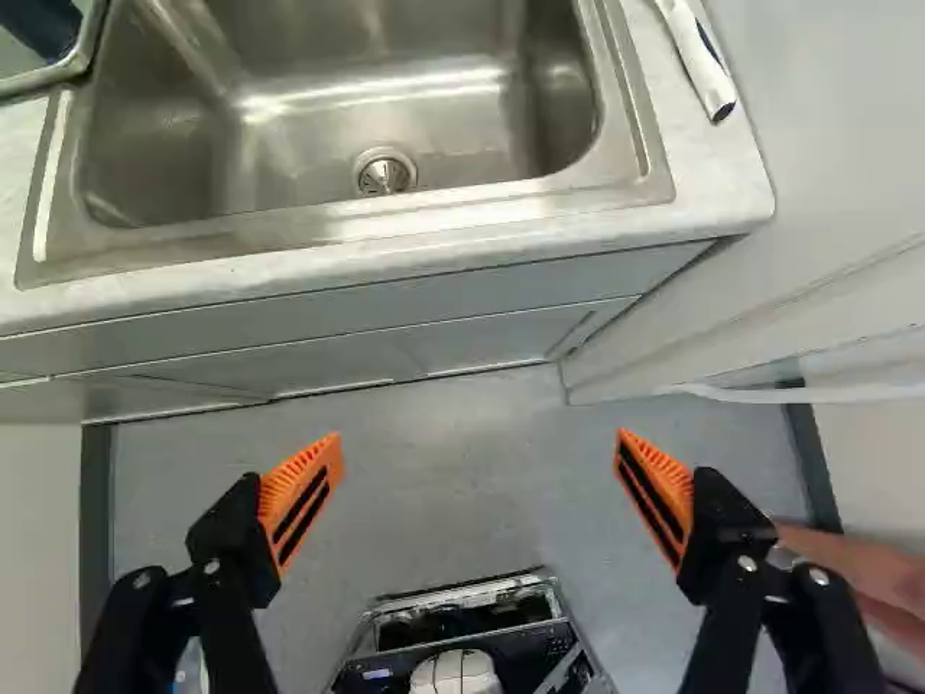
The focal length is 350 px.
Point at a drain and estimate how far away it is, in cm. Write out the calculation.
Position in the image: (386, 172)
Edges: (357, 172), (415, 172)
Span in pixels = 415 − 357 = 58 px
Physical span ≈ 9.4 cm
Distance from the camera = focal length × physical span ÷ span in pixels = 350 × 9.4 ÷ 58 = 56.7 cm
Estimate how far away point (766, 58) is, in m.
0.302
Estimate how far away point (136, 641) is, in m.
0.084
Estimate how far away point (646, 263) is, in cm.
39.3
